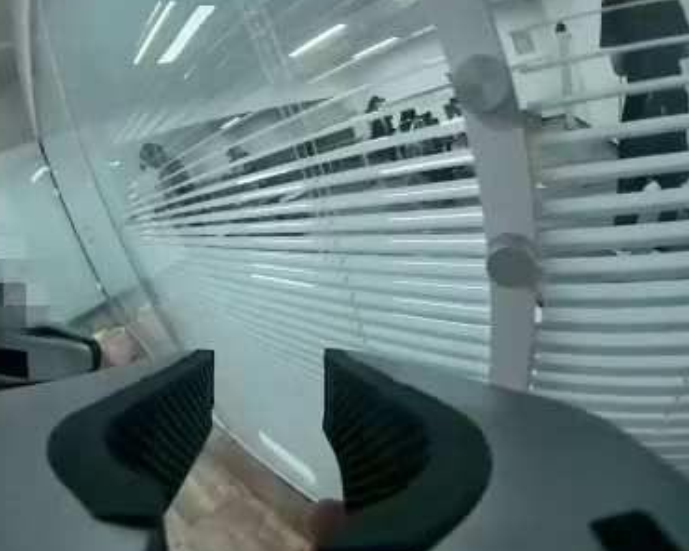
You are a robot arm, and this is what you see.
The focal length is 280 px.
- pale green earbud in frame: no
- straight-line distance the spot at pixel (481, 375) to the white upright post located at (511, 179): 188 mm
